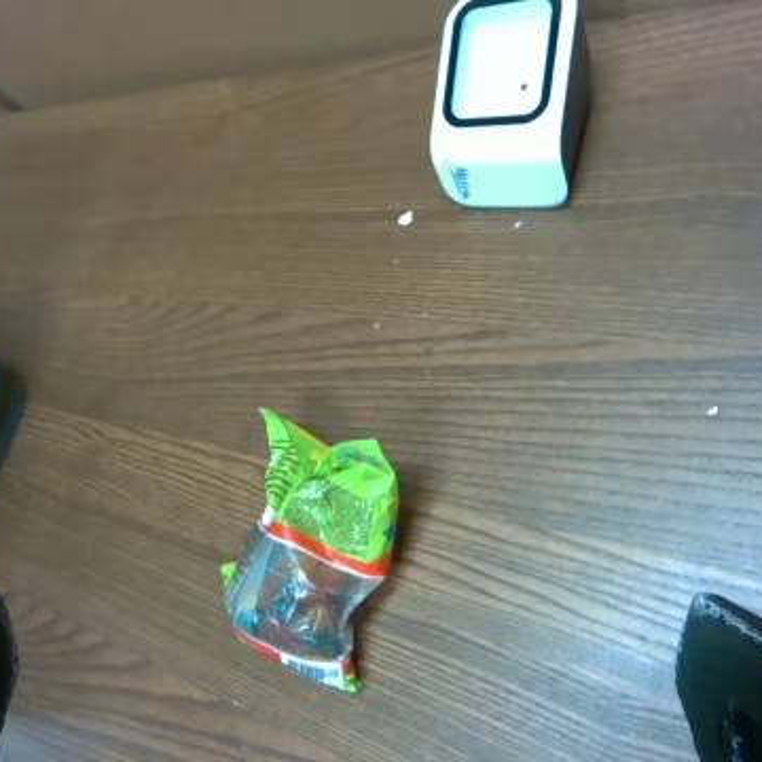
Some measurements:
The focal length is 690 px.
- How far does the small packet sit from the gripper fingertips?
[a] 32.9 cm
[b] 63.5 cm
- a
